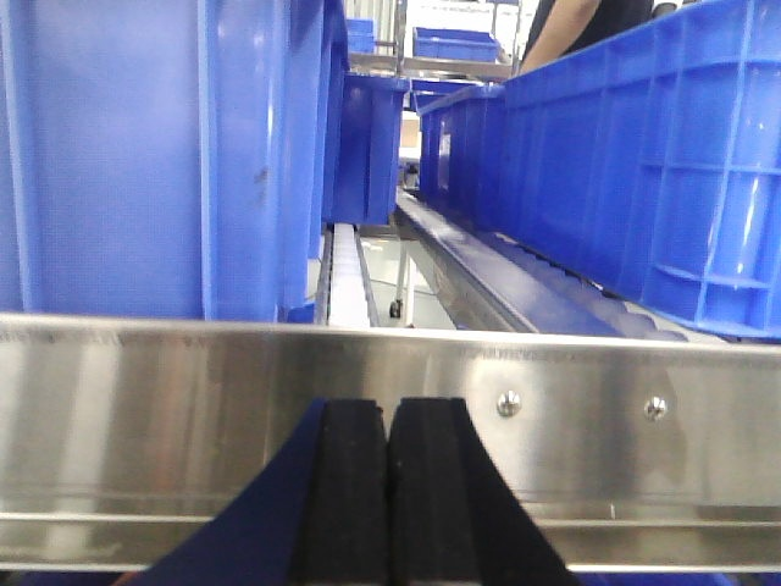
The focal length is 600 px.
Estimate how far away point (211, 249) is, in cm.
23.3
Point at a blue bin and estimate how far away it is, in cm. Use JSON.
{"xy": [641, 180], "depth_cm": 36.0}
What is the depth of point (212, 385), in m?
0.22
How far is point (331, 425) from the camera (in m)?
0.10
